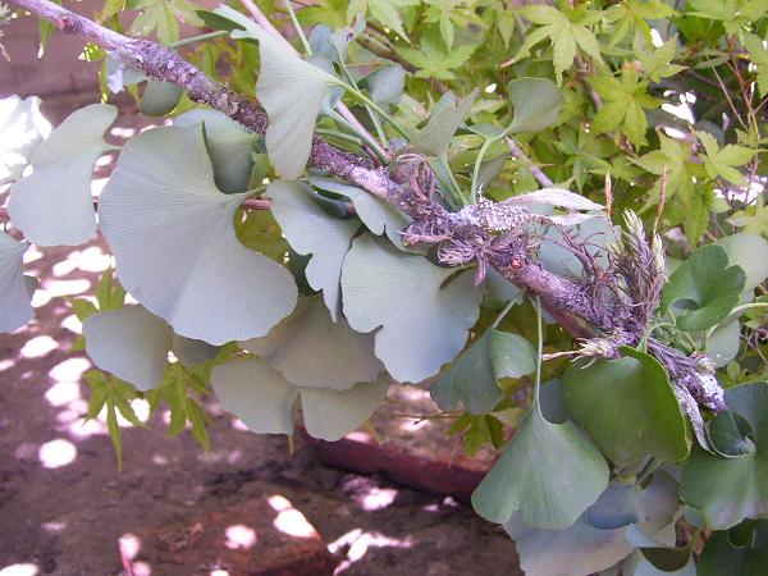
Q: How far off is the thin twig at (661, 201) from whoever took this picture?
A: 56 cm
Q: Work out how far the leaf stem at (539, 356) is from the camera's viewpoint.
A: 55 cm
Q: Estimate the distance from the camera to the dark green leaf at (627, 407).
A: 53 cm
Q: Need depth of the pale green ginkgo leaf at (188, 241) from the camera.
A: 53 cm
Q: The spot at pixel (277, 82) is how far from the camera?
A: 50 cm
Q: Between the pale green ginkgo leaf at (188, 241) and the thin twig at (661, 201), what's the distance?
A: 19 cm
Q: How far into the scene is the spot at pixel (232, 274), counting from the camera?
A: 54 cm
